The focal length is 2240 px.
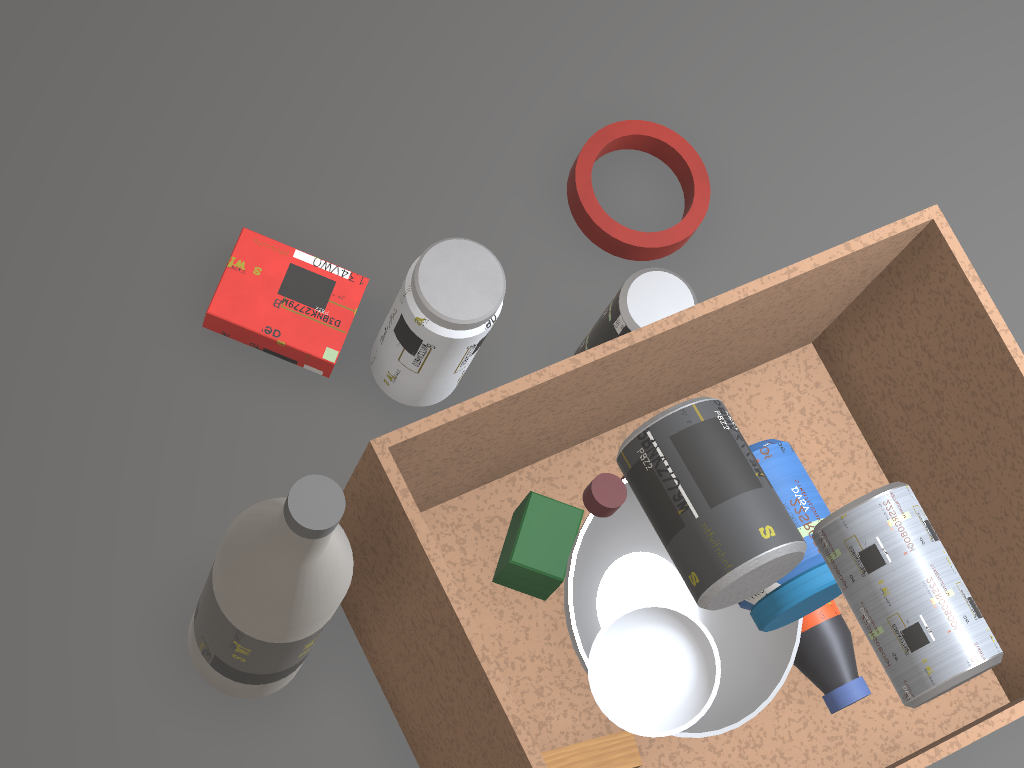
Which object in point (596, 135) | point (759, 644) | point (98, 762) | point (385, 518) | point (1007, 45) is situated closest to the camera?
point (385, 518)

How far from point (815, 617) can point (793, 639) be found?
0.025m

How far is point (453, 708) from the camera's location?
1.309 metres

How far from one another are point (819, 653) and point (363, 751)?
305 mm

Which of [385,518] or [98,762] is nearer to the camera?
[385,518]

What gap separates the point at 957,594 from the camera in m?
1.312

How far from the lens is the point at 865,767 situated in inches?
58.74

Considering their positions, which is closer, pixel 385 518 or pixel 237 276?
pixel 385 518

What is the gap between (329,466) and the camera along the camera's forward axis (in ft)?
4.861

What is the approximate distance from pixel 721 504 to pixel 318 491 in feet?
0.879

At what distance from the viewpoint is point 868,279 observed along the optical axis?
1.477 meters

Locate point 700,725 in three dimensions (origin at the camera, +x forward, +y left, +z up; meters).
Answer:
(1.427, -0.120, -0.218)

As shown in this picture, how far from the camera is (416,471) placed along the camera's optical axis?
1356 millimetres

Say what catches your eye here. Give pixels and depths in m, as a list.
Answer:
- can (906, 594): 1.306 m
- bottle (272, 590): 1.224 m

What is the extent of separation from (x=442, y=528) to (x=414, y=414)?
0.082 m

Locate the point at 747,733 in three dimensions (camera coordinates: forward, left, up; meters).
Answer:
(1.481, -0.156, -0.231)

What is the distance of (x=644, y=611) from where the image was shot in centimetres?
138.6

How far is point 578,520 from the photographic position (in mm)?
1450
